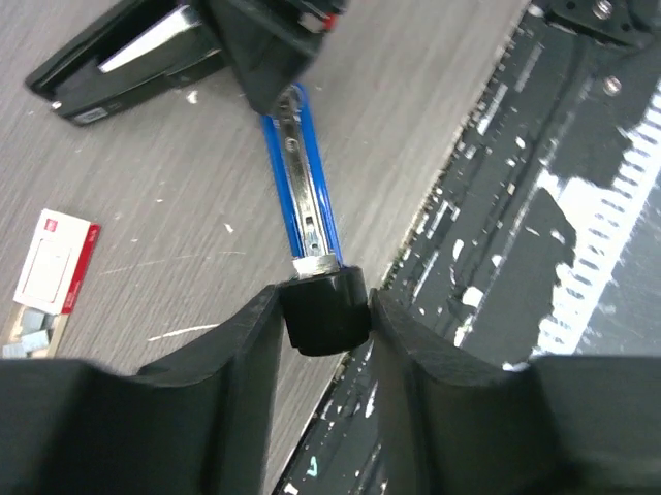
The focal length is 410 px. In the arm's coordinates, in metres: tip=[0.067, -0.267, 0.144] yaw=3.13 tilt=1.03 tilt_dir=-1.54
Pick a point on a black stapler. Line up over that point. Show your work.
Black stapler: at (146, 48)
Going straight down, the gripper lands at: (324, 295)
Gap right in the image ≈ -0.138 m
Gap up in the image ≈ 0.177 m
Image right, in the arm's axes = (cos(yaw), sin(yaw)) = (cos(3.13), sin(3.13)) = (-1.000, 0.012)
Image up, in the arm's axes = (-sin(yaw), cos(yaw)) = (-0.012, -1.000)
Move = gap right × image right + gap up × image up = -0.138 × (-1.000, 0.012) + 0.177 × (-0.012, -1.000) = (0.136, -0.179) m
New position = tip + move = (0.067, -0.267) + (0.136, -0.179) = (0.203, -0.446) m
Length of the move = √(0.136² + (-0.179)²) = 0.225 m
Lined up before moving (within 0.02 m)? 0.225 ≥ 0.02, so no
